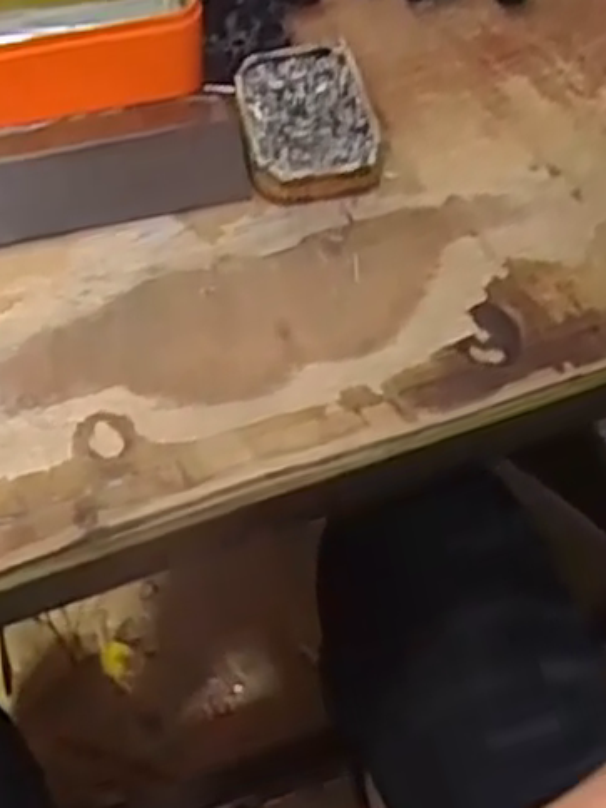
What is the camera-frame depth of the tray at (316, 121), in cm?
51.0
